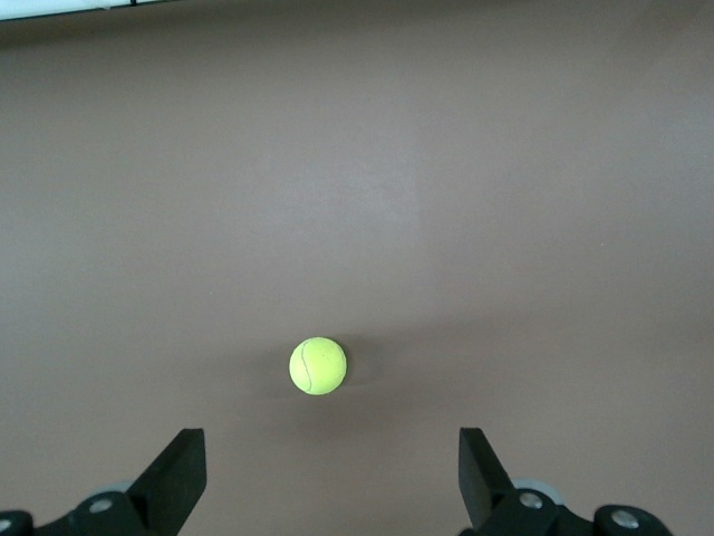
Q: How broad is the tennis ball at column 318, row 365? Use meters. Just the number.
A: 0.068
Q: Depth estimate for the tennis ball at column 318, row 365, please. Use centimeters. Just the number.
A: 48.4
